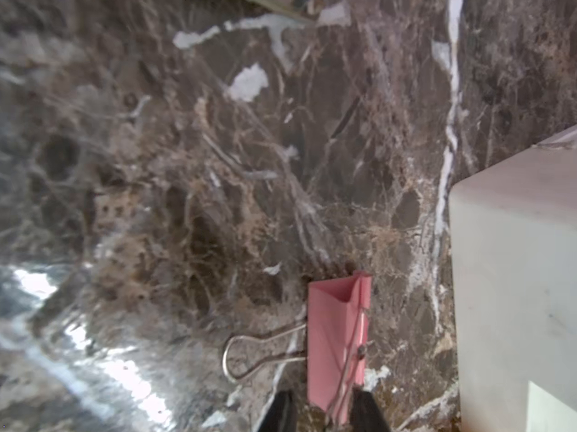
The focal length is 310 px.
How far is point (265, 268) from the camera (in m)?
0.113
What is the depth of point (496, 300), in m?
0.141
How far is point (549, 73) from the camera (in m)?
0.157
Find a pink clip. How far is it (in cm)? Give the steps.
Location: (335, 339)
Edge pixels: (331, 419), (340, 278)
Size in pixels = sqrt((340 - 331)^2 + (419 - 278)^2) = 141 px
Actual size: about 5.4 cm
Depth = focal length * actual size / size in pixels = 310 * 5.4 / 141 = 11.9 cm
